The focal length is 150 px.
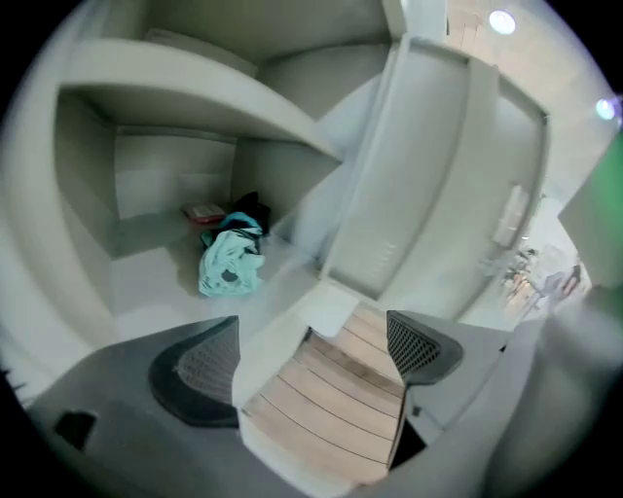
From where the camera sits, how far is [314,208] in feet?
0.857

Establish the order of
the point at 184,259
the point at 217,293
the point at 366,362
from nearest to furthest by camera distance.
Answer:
the point at 217,293
the point at 184,259
the point at 366,362

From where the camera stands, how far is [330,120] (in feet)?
0.654

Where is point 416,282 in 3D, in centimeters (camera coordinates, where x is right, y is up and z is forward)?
(15.3, -5.2, 18.7)

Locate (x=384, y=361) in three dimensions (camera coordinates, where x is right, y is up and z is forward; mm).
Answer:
(271, -427, 434)

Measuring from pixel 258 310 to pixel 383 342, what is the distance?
578 millimetres

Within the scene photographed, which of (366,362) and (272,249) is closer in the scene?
(272,249)

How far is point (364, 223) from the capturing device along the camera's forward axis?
203 millimetres

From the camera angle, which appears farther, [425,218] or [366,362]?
[366,362]

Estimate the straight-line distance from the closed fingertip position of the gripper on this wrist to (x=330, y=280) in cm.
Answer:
13.1

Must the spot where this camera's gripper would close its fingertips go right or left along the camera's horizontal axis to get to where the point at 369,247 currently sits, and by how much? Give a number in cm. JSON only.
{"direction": "right", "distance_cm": 7.7}

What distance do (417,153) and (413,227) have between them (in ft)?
0.314

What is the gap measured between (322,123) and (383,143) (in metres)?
0.117

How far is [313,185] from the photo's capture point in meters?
0.250

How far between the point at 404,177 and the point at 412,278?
14.1 cm

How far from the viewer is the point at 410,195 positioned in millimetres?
163

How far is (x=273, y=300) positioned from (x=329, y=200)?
0.584ft

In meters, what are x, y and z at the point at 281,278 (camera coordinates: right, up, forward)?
(-0.048, -0.050, 0.226)

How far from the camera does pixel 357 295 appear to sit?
0.227m

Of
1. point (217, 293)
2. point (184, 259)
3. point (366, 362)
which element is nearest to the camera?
point (217, 293)

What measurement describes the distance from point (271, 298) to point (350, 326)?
0.488m

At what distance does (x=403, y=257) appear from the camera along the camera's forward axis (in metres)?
0.187

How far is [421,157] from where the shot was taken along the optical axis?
0.463 ft

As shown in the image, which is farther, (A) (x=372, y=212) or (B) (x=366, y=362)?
(B) (x=366, y=362)

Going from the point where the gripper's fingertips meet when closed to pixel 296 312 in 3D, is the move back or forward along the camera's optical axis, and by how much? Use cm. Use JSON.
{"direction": "forward", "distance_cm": 10.4}

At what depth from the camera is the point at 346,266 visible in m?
0.237

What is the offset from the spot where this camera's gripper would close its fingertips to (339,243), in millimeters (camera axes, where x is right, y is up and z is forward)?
(33, 59, 111)
